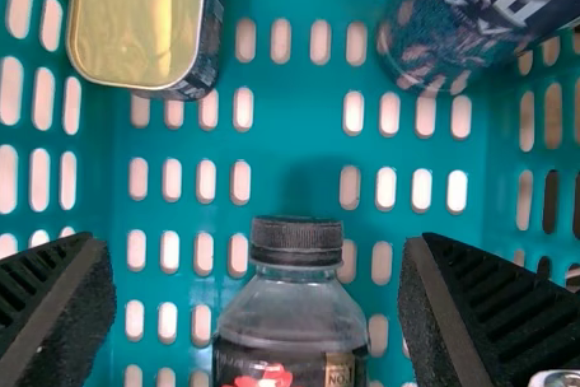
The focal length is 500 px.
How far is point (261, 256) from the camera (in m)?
0.20
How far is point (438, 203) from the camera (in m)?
0.25
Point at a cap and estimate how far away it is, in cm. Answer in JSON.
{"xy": [283, 241], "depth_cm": 19.9}
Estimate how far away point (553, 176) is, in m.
0.20
